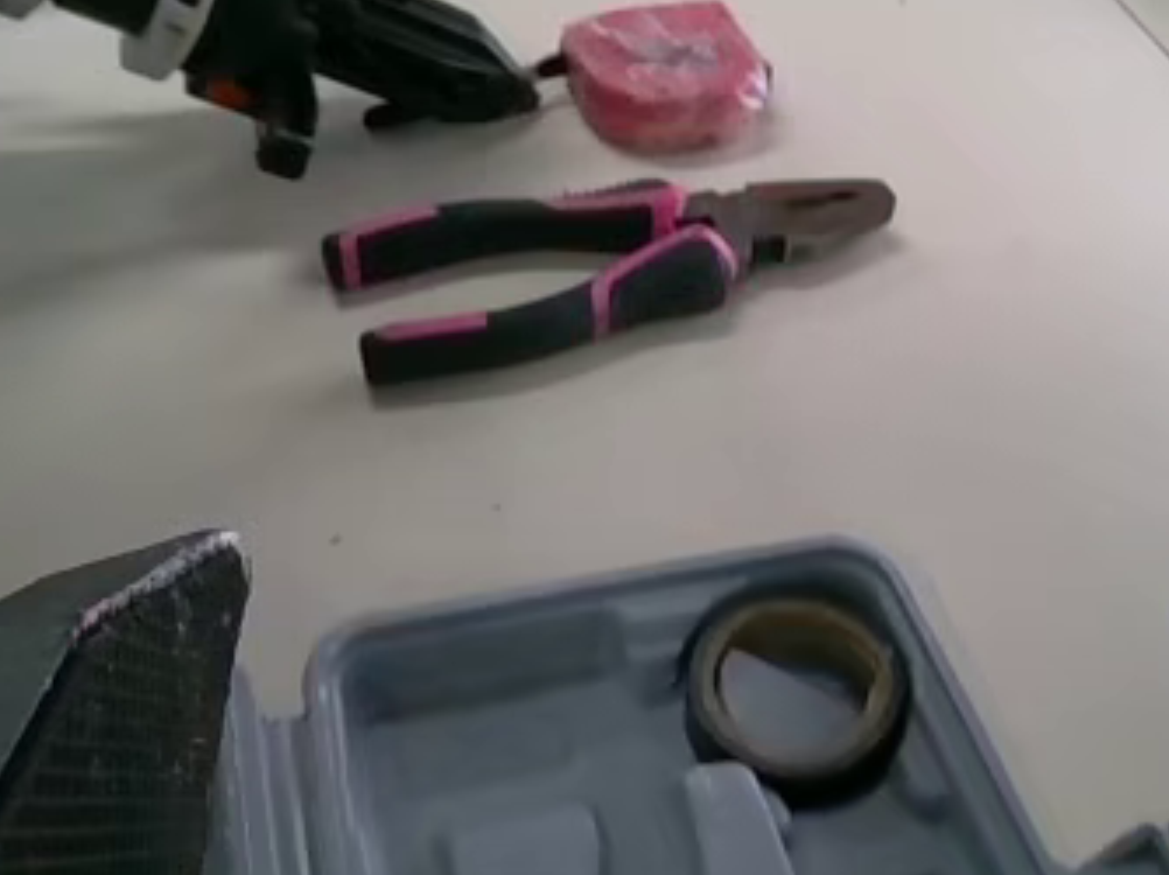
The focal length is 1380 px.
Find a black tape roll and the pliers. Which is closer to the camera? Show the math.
Black tape roll: pixel (796, 631), depth ≈ 27.5 cm
Pliers: pixel (687, 246), depth ≈ 35.2 cm
Comparison: 27.5 < 35.2
Closer to the camera: black tape roll
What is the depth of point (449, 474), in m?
0.317
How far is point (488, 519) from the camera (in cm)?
30.8
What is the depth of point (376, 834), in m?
0.248
